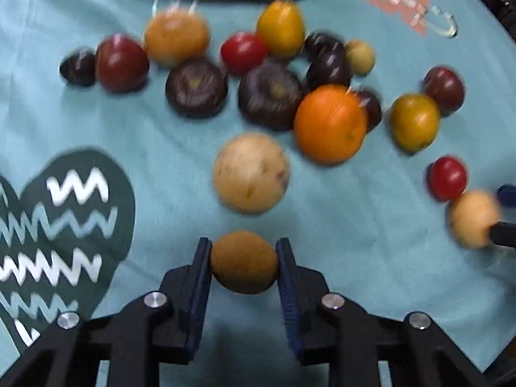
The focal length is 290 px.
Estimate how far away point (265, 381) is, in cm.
12.3
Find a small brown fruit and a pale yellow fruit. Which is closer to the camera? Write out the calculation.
Small brown fruit: pixel (243, 268), depth ≈ 10.2 cm
Pale yellow fruit: pixel (473, 218), depth ≈ 14.4 cm
Depths: 10.2 < 14.4
Answer: small brown fruit
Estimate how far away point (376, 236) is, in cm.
16.1
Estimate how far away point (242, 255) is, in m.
0.104
